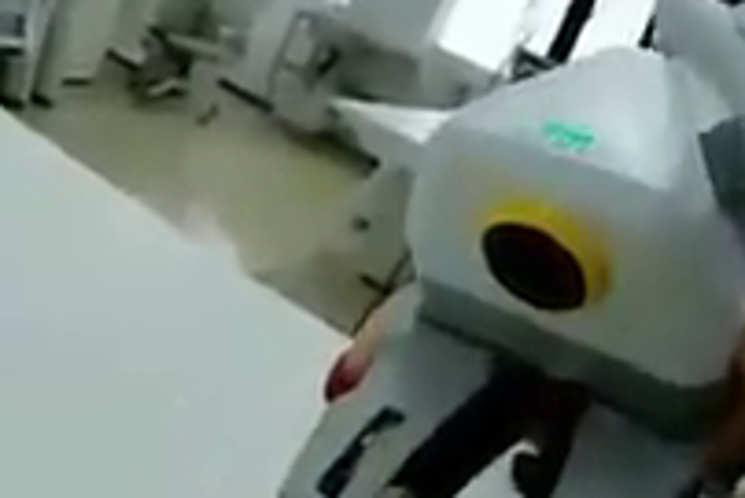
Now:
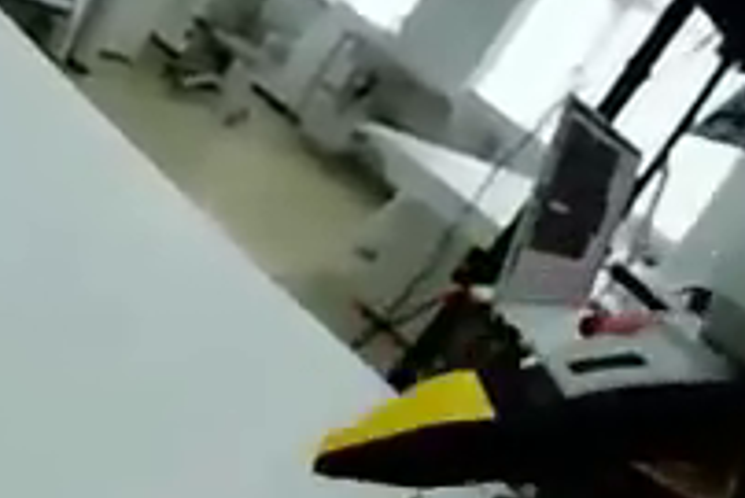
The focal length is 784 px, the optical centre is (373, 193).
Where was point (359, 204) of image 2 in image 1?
[347, 176]
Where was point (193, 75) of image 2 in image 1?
[157, 84]
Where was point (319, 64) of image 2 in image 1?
[278, 47]
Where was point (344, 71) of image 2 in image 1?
[306, 49]
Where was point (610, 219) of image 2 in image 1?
hidden
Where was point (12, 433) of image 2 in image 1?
[37, 492]
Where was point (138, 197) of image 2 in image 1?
[116, 230]
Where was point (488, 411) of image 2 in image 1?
moved
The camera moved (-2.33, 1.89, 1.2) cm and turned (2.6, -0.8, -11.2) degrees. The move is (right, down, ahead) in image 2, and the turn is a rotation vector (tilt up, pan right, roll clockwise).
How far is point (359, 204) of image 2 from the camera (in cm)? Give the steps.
Same point in image 1: (347, 176)
Lens distortion: small
Corrected for the turn = (347, 176) rotated by (-2.6, 0.8, 11.2) degrees = (358, 208)
Parallax in y = 208 - 204 = 4 px, too small to triangulate
Depth by eye ~ 467.8 cm
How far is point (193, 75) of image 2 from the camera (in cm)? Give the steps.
Same point in image 1: (157, 84)
Lens distortion: small
Corrected for the turn = (157, 84) rotated by (-2.6, 0.8, 11.2) degrees = (192, 82)
Parallax in y = 82 - 75 = 7 px, too small to triangulate
Depth by eye ~ 468.0 cm
